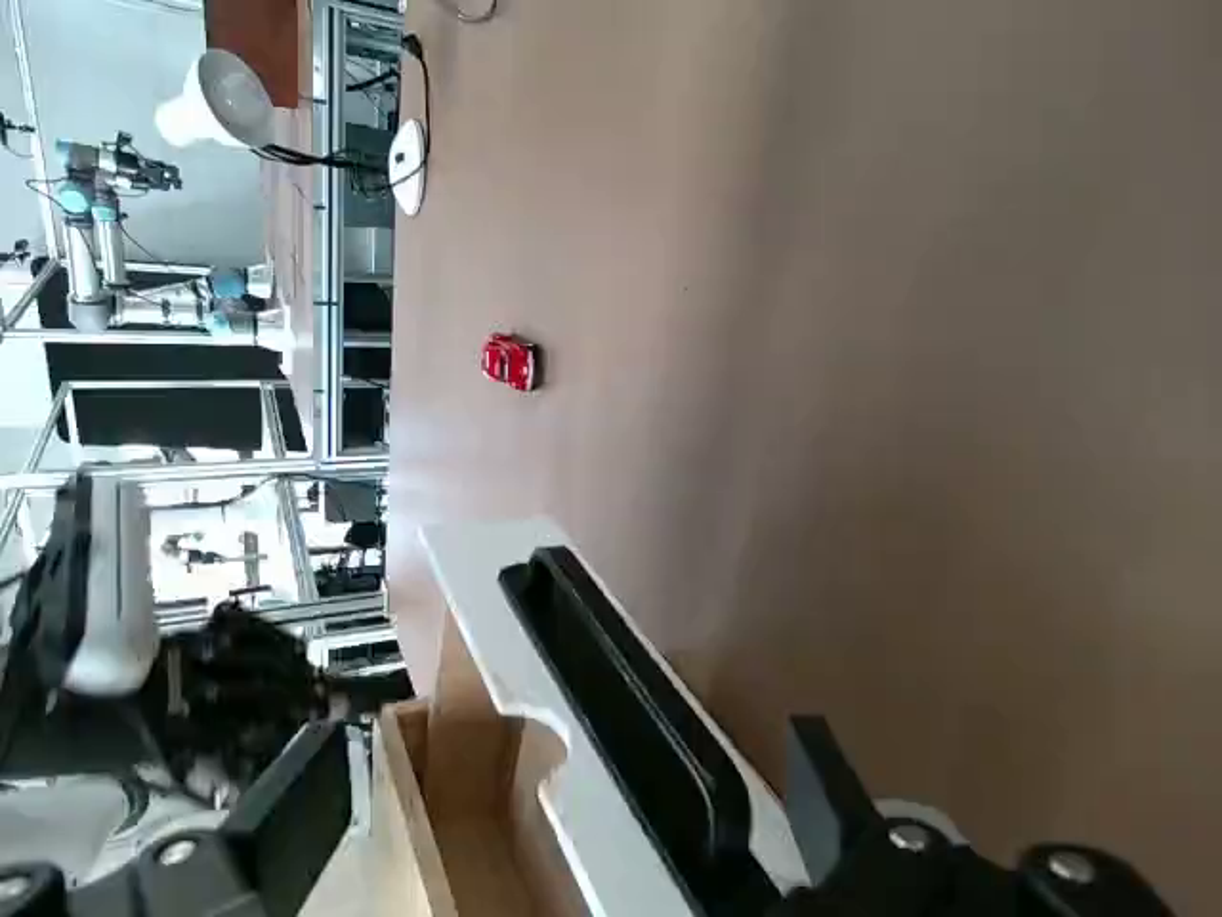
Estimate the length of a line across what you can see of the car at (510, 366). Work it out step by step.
Physical span ≈ 4.9 cm
Edge pixels: (504, 382), (523, 338)
Apparent span = √((523 − 504)² + (382 − 338)²) = 48 px
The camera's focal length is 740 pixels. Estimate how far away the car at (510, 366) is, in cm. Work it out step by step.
Distance = focal length × physical span / apparent span = 740 × 4.9 / 48 = 75.5 cm
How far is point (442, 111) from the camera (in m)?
1.003
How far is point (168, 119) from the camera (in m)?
0.902
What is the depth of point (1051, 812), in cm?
28.8
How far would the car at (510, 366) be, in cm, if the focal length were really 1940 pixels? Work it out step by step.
Distance = focal length × physical span / apparent span = 1940 × 4.9 / 48 = 198.0 cm
